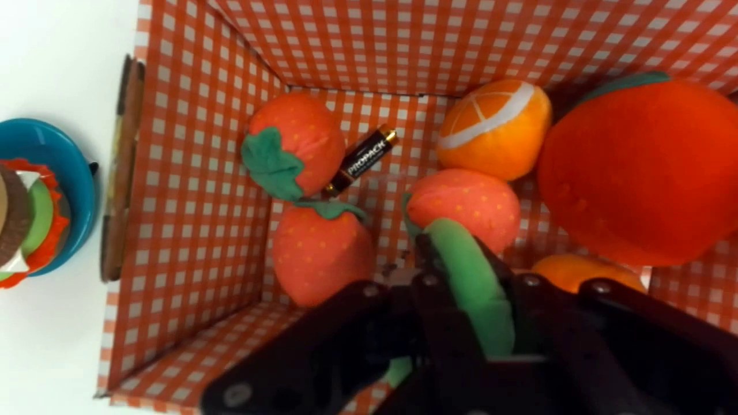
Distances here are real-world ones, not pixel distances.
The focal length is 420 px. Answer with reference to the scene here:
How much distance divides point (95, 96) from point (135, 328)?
17.9 centimetres

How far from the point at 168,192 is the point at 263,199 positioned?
0.077 meters

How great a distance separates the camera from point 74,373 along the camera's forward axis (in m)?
0.272

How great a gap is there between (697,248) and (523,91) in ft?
0.297

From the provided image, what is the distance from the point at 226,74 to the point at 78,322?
0.199m

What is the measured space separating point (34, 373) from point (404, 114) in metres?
0.289

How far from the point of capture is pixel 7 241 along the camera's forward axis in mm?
226

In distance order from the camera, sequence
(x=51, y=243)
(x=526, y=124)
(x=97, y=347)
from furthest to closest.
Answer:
(x=97, y=347) > (x=51, y=243) > (x=526, y=124)

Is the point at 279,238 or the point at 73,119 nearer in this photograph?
the point at 279,238

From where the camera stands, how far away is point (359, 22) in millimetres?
169

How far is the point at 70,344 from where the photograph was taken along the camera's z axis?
272 mm

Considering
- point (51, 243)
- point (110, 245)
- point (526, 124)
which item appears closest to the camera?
point (110, 245)

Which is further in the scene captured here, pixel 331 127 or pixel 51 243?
pixel 51 243

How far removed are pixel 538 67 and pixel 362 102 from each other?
9.6 cm

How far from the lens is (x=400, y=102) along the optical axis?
9.42 inches

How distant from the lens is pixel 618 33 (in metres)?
0.154

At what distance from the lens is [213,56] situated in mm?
178

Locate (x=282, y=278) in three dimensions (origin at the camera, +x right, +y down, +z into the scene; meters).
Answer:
(-0.042, 0.033, 0.200)

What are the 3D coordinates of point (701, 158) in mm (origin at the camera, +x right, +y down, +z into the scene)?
(111, -17, 142)

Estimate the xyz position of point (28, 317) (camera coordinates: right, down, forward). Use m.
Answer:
(-0.222, 0.071, 0.275)

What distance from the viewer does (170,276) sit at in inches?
6.98

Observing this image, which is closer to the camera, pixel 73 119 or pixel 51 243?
pixel 51 243

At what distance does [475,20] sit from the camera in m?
0.157
